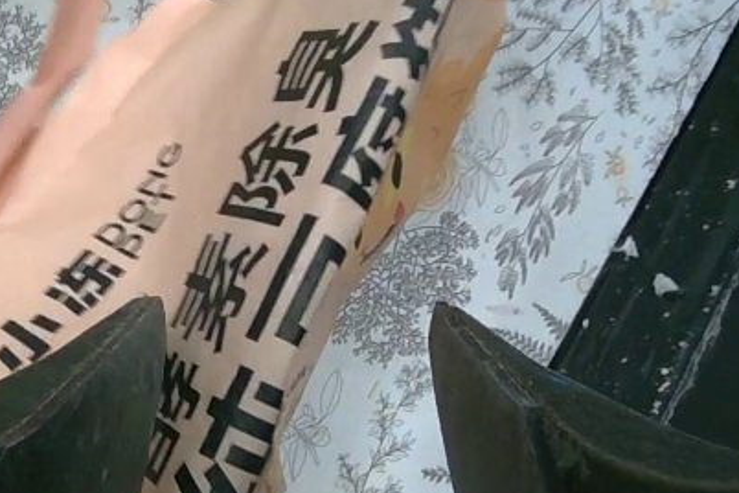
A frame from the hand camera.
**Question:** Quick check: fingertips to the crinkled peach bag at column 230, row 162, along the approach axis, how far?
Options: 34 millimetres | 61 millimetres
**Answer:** 34 millimetres

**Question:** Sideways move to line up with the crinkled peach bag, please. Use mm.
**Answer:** 15 millimetres to the left

